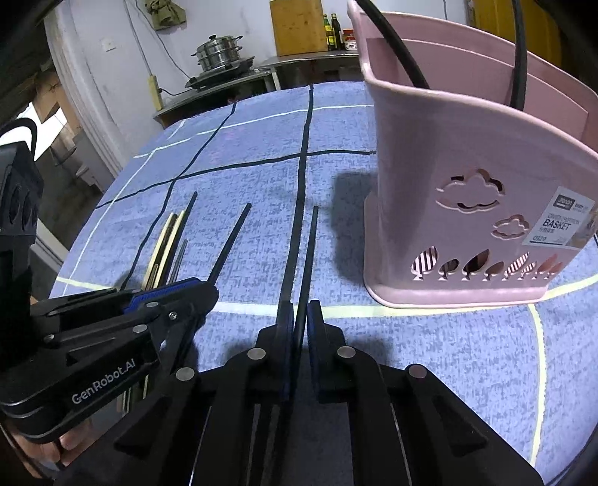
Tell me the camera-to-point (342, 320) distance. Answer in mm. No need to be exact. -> Approximately 118 mm
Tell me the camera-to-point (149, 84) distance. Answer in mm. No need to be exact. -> Approximately 836 mm
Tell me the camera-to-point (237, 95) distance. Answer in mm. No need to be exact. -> Approximately 998 mm
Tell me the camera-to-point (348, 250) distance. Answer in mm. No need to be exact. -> Approximately 144 mm
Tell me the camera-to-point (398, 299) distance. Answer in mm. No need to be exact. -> Approximately 113 mm
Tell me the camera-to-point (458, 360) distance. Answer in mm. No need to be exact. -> Approximately 88 mm
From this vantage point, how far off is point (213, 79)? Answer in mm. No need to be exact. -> Approximately 876 mm
